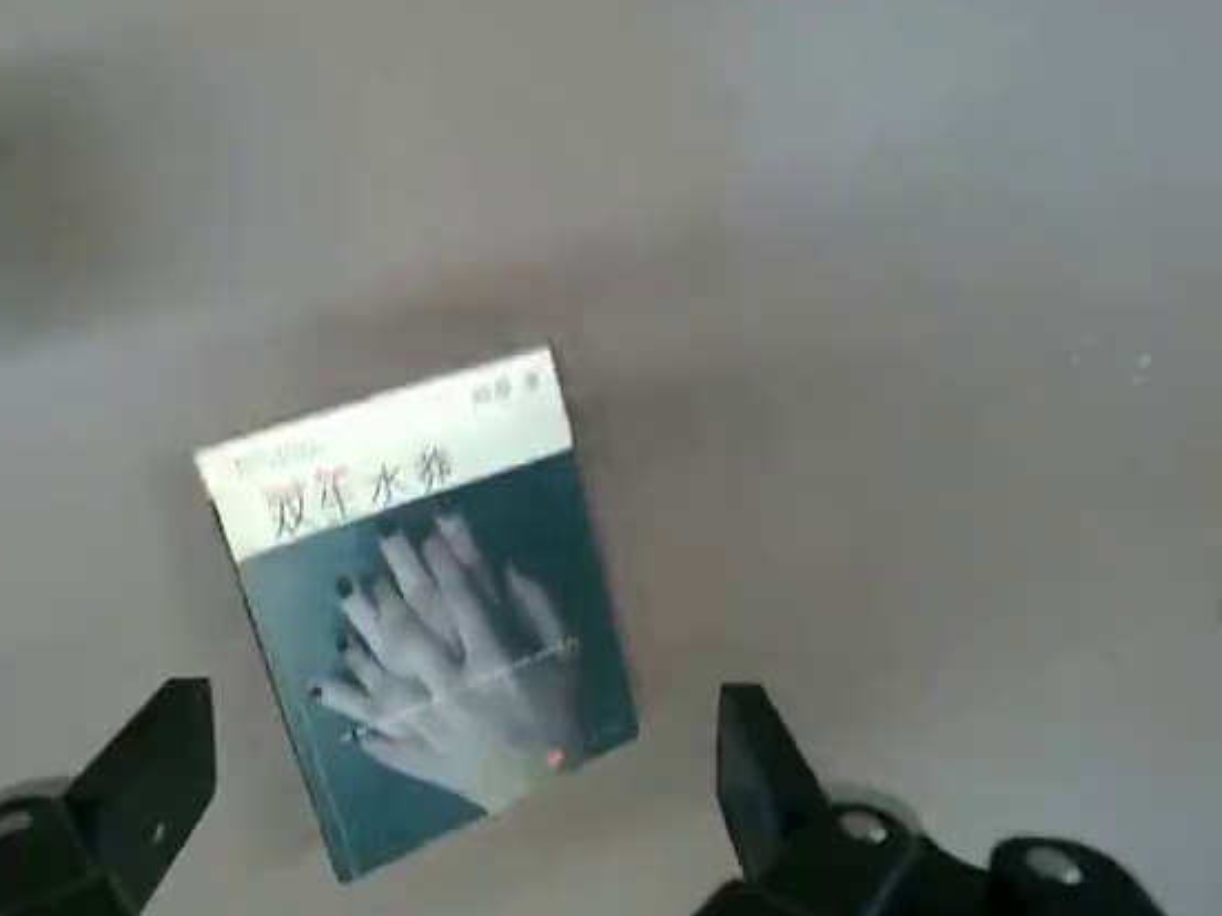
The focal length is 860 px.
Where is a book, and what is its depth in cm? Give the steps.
Location: (406, 526)
Edge pixels: (370, 397), (507, 803)
Size in the image = √((507 − 370)² + (803 − 397)²) = 428 px
Real size ≈ 21.2 cm
Depth = focal length × real size ÷ size in the image = 860 × 21.2 ÷ 428 = 42.6 cm
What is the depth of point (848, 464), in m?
0.466
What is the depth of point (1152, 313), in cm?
49.0
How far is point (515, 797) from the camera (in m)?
0.425
